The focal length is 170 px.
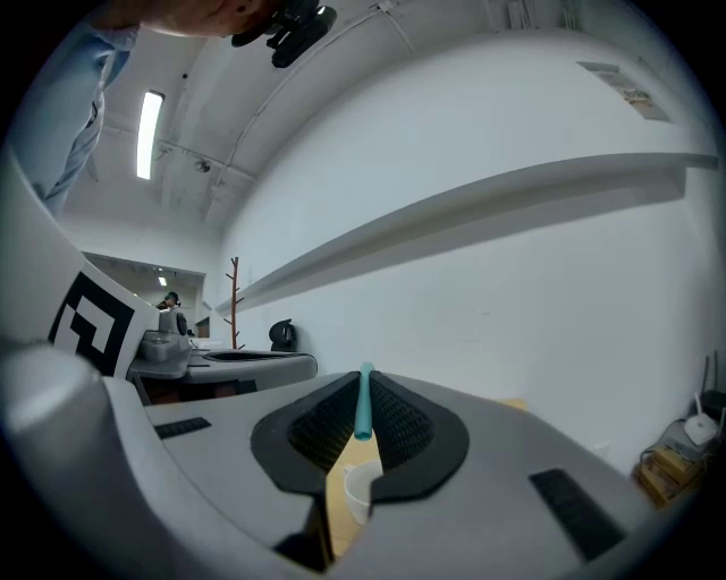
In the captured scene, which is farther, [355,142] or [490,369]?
[355,142]

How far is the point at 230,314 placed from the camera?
6.660 ft

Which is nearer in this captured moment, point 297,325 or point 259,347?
point 297,325

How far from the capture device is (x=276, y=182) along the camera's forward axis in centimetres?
137.3

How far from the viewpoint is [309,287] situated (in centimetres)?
109.0

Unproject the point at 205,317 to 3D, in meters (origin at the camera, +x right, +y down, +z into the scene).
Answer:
(-2.981, 0.572, 2.515)

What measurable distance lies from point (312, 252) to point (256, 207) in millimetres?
1292

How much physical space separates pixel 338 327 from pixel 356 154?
952 mm

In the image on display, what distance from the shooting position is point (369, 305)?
2.675 ft

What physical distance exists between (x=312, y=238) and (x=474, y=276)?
0.791 m

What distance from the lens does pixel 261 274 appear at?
4.012ft

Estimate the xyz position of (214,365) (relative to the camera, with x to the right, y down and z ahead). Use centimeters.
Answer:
(-8.9, 4.6, 7.7)

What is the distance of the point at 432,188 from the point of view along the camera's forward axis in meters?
0.537

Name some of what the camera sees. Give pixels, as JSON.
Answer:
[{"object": "cup", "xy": [356, 493]}, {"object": "straw", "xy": [363, 406]}]

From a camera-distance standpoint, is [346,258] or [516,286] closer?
[516,286]

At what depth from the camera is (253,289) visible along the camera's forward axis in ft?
4.853

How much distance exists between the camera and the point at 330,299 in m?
0.965

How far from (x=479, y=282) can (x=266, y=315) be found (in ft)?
5.193
